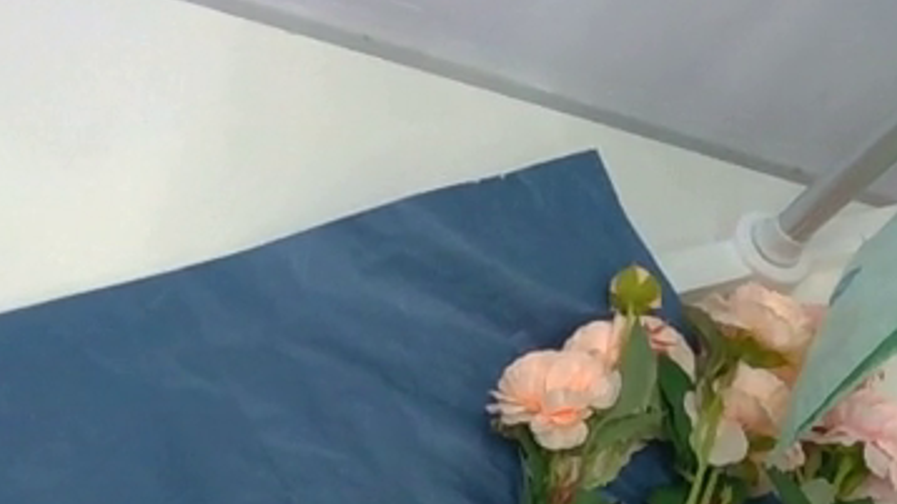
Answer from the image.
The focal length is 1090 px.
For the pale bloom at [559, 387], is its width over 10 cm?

No.

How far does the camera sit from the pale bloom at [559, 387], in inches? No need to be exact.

About 21 in.

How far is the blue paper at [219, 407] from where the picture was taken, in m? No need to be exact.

About 0.53 m.

